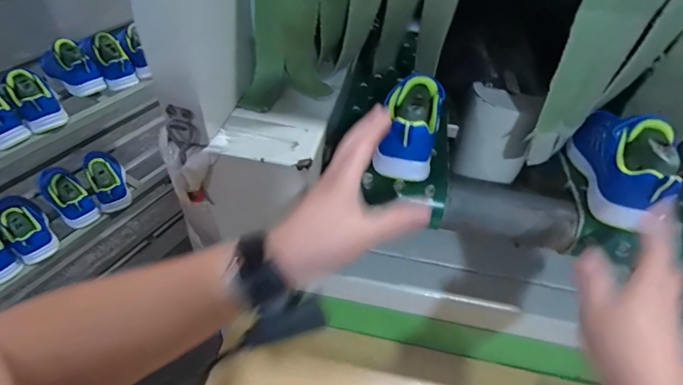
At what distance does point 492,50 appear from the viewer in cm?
57.7

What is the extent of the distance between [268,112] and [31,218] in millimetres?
628

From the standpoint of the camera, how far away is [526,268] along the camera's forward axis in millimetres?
508

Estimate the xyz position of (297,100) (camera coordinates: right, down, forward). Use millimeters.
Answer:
(-49, -103, 445)

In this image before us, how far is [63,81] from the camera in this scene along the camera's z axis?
2.497ft

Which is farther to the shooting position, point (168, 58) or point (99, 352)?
point (168, 58)

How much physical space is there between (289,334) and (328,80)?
0.975 feet

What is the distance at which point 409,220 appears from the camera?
12.82 inches

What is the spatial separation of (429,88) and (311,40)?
0.140m

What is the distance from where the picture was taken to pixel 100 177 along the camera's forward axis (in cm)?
83.7

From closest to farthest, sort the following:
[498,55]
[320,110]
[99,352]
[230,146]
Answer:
1. [99,352]
2. [230,146]
3. [320,110]
4. [498,55]

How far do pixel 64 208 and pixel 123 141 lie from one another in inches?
11.81

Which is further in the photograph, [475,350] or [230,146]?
[475,350]

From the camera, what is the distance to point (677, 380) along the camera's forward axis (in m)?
0.241

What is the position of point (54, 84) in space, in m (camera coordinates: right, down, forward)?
(-0.580, -0.217, 0.800)

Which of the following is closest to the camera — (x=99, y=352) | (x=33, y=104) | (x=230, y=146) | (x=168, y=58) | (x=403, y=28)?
(x=99, y=352)

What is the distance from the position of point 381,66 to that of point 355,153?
25.7 centimetres

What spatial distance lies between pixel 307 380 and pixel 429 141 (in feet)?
1.115

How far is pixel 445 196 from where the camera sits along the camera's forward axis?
1.426 feet

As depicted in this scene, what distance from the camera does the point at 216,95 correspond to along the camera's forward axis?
0.397 m

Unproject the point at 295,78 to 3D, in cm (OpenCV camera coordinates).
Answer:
(-5.4, -13.3, 46.4)

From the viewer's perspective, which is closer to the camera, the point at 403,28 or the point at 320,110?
the point at 320,110

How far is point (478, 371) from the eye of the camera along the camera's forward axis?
538mm
